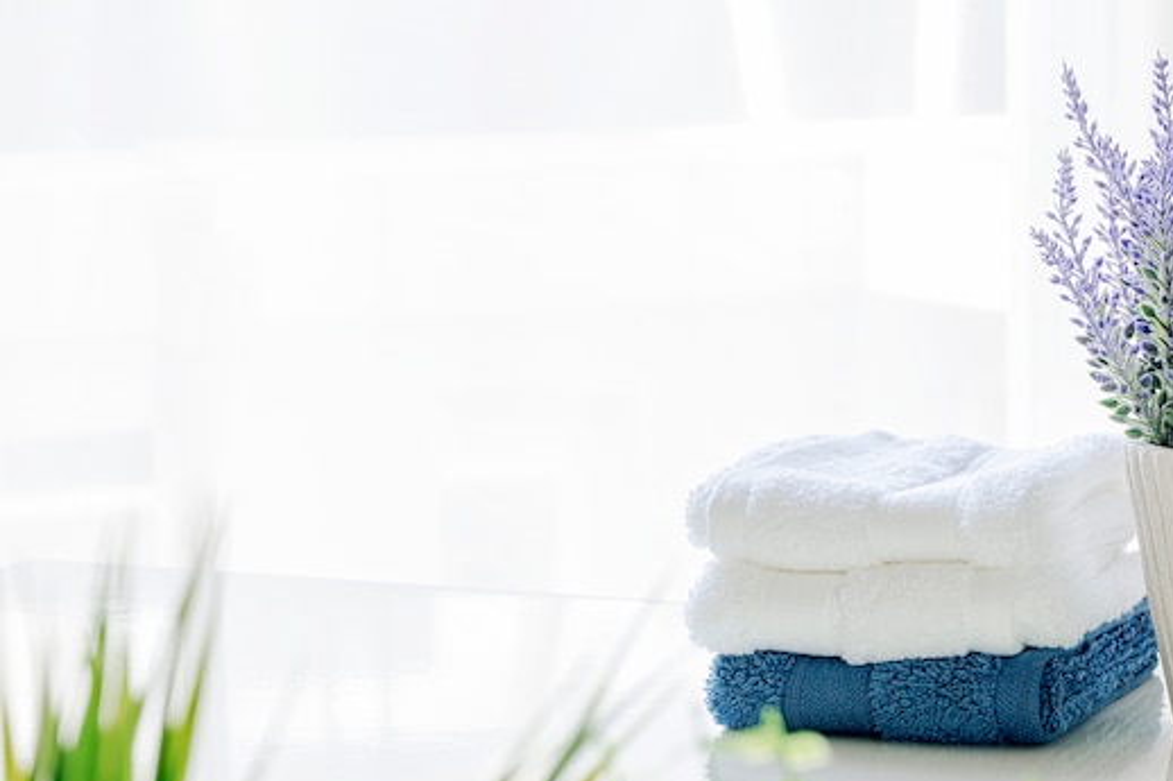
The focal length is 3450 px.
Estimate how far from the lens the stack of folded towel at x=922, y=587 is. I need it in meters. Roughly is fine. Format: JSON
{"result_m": 1.5}
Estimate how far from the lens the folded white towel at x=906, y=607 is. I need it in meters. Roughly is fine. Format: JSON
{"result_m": 1.5}
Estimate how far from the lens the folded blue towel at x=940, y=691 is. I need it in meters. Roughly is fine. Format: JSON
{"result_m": 1.5}
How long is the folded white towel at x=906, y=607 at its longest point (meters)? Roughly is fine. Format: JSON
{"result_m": 0.2}
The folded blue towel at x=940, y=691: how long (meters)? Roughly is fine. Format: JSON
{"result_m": 0.2}
